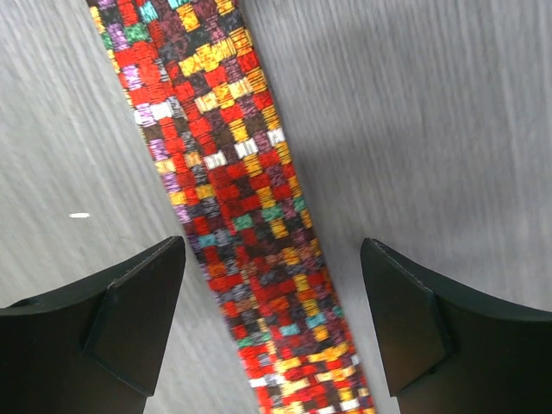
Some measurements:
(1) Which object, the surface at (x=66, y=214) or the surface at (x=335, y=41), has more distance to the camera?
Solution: My answer is the surface at (x=66, y=214).
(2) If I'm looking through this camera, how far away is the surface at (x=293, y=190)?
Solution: That's 5.6 in.
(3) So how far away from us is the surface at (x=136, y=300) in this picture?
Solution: It's roughly 3.9 in from the lens.
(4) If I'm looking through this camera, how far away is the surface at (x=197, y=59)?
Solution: Somewhere near 4.9 in.
